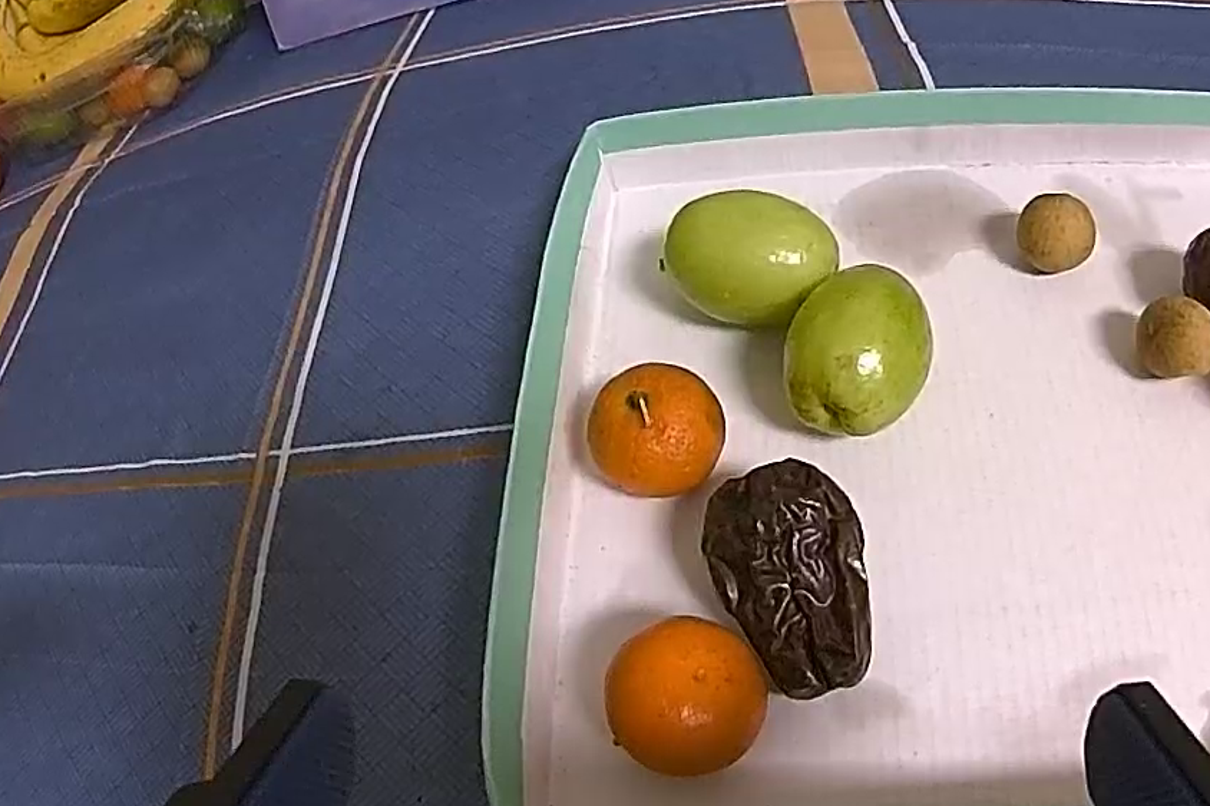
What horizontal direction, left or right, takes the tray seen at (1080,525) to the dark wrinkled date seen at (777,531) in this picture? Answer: left
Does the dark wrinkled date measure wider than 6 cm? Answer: no
